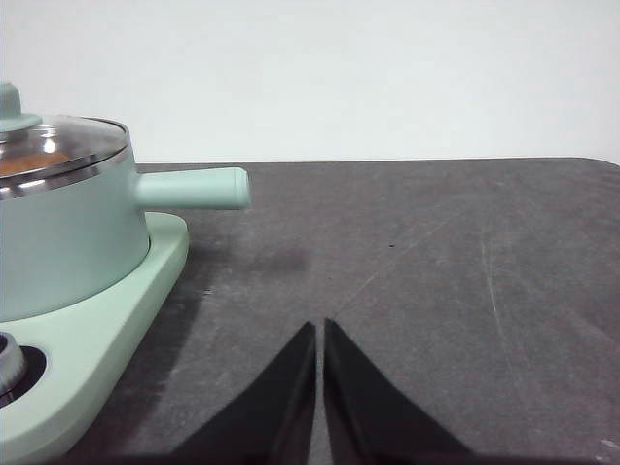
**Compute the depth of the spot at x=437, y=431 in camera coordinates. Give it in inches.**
2.8 inches

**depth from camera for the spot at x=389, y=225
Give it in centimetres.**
51.1 centimetres

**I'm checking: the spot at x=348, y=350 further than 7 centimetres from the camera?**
yes

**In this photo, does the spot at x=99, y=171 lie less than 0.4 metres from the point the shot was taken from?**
yes

